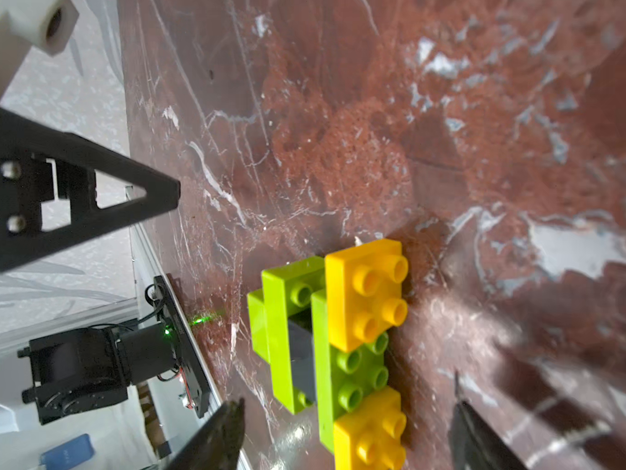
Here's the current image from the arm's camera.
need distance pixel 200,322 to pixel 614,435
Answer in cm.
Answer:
36.9
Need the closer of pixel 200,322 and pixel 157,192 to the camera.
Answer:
pixel 157,192
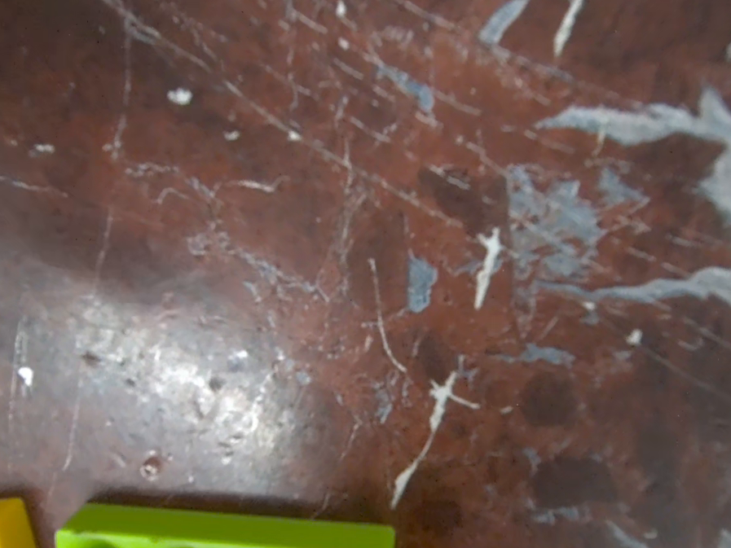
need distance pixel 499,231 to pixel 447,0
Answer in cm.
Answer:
3.4
